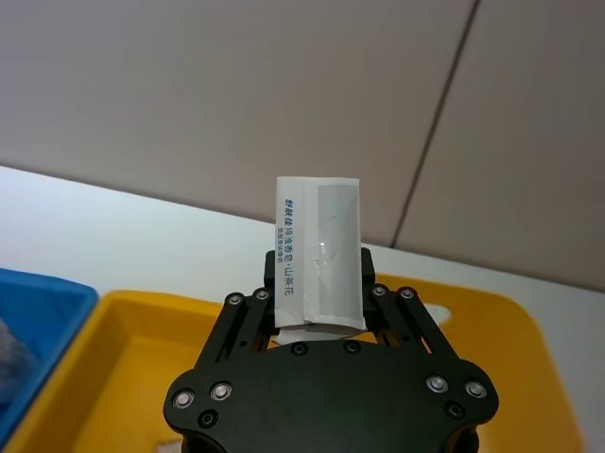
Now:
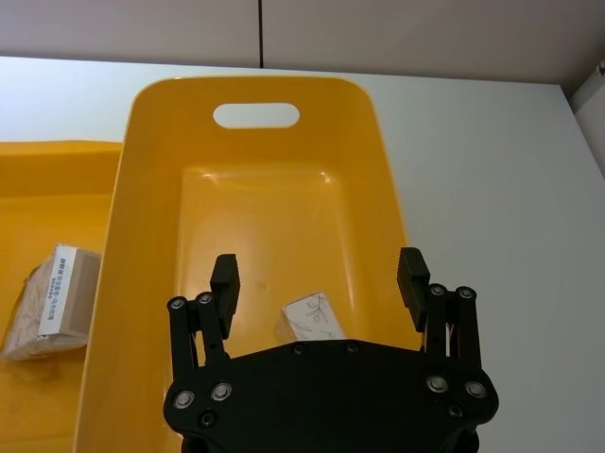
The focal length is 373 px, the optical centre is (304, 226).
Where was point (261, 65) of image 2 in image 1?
[393, 245]
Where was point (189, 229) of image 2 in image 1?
hidden
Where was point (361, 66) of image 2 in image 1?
[490, 259]
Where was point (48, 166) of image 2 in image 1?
[201, 323]
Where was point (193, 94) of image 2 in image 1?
hidden
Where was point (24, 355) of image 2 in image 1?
out of view
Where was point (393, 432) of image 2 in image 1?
on the gripper
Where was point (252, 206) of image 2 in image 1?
hidden
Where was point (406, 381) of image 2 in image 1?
on the gripper
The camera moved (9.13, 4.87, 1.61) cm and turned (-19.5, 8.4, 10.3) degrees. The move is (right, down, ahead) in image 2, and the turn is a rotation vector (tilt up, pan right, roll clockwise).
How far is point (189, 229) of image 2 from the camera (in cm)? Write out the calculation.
Same point in image 1: hidden, so can't triangulate
Depth by eye: about 37.3 cm
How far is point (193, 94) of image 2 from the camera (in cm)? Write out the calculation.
Same point in image 1: hidden, so can't triangulate
Depth by eye: about 31.7 cm
